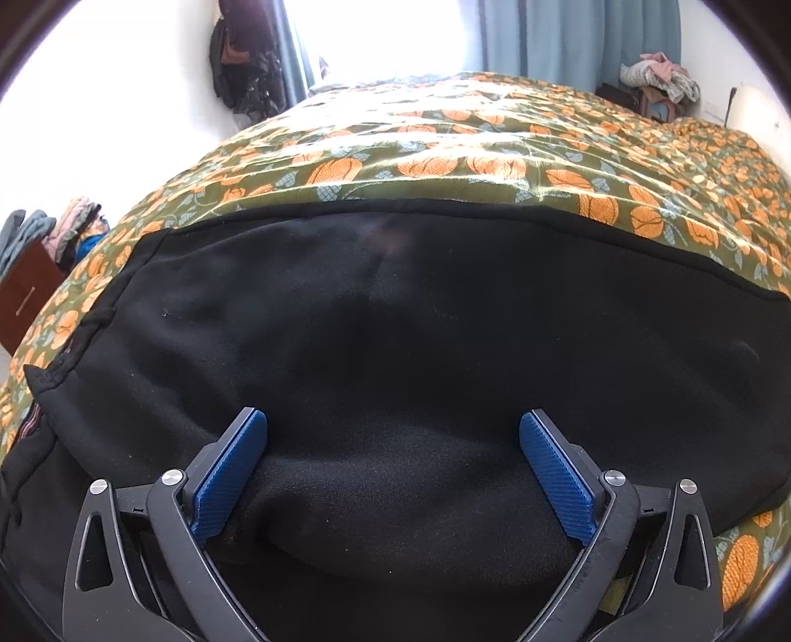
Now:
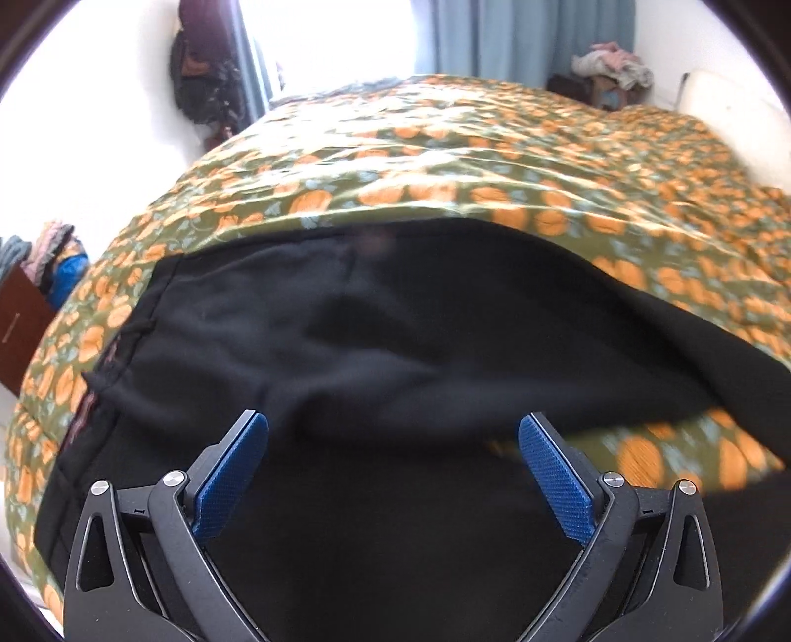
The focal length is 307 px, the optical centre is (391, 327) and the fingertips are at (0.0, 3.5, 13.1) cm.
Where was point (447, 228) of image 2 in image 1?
[515, 213]
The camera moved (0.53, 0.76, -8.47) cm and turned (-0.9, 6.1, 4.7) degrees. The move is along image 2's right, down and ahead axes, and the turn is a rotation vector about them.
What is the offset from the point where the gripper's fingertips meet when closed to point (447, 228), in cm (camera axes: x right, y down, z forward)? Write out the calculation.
Same point in image 1: (515, 213)
Lens distortion: too large to triangulate
Depth by eye ≈ 22.6 cm
Right of the camera ≈ 4.3 cm
Down from the camera ≈ -7.7 cm
From the fingertips = (right, down, depth) - fingertips = (4.3, -7.7, 22.6) - (0.0, 3.5, 13.1) = (4.3, -11.2, 9.5) cm
Between the fingers? no
